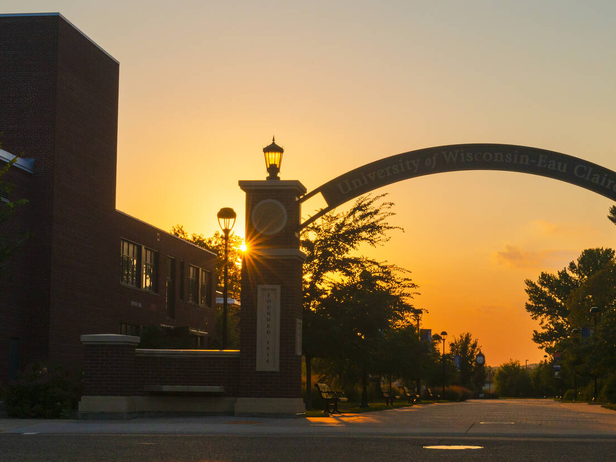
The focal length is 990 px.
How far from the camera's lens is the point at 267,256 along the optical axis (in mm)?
21629

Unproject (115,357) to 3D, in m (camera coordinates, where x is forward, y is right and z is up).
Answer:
(20.77, -4.02, -2.64)

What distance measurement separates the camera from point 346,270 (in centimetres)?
3261

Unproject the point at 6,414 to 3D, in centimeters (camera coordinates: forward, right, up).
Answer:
(2148, -650, -394)

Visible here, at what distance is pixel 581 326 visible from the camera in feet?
172

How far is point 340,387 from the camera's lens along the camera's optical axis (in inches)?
1830

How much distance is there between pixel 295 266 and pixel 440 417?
511cm

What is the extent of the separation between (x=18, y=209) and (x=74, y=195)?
3938 millimetres

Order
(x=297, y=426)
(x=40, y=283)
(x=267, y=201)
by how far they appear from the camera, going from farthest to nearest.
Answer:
1. (x=40, y=283)
2. (x=267, y=201)
3. (x=297, y=426)

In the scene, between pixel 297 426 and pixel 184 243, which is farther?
pixel 184 243

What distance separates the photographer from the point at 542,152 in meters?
22.3

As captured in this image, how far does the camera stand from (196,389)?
68.9 ft

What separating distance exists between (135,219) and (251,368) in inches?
1190

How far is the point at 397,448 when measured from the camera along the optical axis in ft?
43.1

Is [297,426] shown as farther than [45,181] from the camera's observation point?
No

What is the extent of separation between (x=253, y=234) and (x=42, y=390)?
18.4 ft

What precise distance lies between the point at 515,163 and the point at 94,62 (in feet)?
93.5

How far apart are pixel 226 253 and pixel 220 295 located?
45.3 meters

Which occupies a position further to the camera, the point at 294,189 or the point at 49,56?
the point at 49,56

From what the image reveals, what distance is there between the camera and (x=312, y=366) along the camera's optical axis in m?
47.3

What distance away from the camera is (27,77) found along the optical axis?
41881 mm

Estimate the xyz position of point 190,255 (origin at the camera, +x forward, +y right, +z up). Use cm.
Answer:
(5911, -700, -145)

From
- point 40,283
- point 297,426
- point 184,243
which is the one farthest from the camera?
point 184,243
